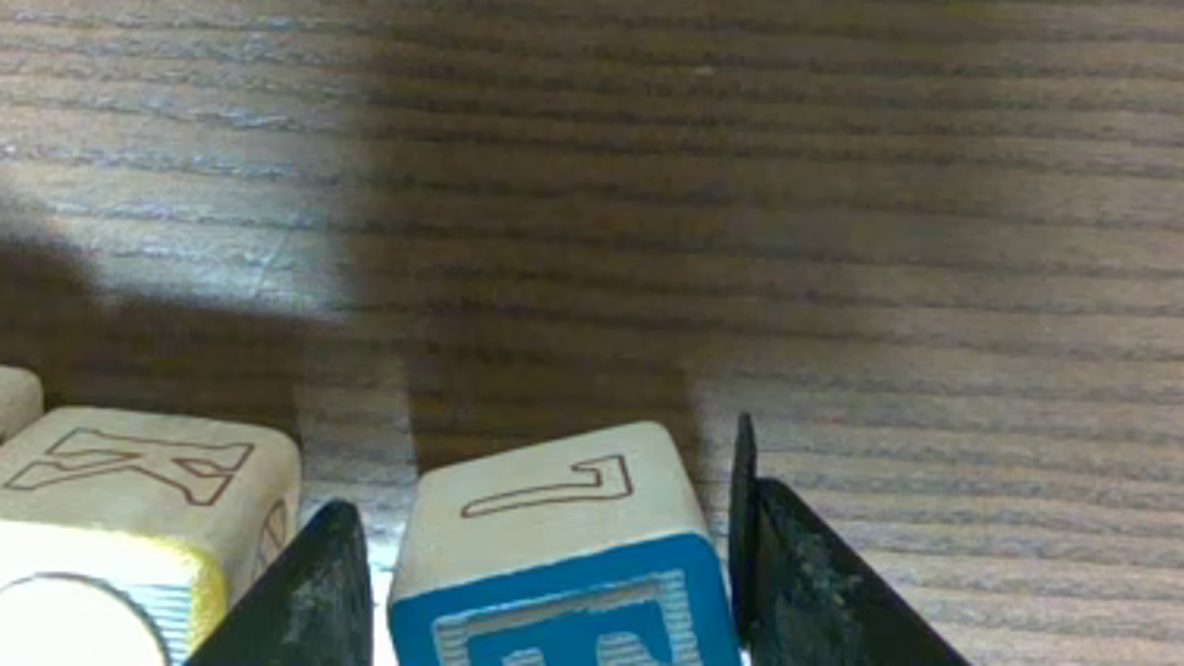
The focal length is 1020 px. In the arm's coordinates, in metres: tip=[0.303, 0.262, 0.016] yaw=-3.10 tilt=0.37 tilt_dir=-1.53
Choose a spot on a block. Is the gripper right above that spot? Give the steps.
Block: pixel (560, 614)
Where the gripper would land: (531, 590)
Offset right in the picture ≈ 0.003 m
Offset up in the picture ≈ 0.003 m
Picture right, in the arm's axes = (cos(yaw), sin(yaw)) = (cos(-3.10), sin(-3.10)) = (-0.999, -0.042)
Picture up, in the arm's axes = (-sin(yaw), cos(yaw)) = (0.042, -0.999)
Move = offset right * picture right + offset up * picture up = 0.003 * (-0.999, -0.042) + 0.003 * (0.042, -0.999) = (-0.003, -0.003) m
New position = tip + move = (0.303, 0.262) + (-0.003, -0.003) = (0.300, 0.259) m
Distance to move = sqrt((-0.003)^2 + (-0.003)^2) = 0.004 m
Lined up (within 0.02 m)? 0.004 < 0.02, so yes
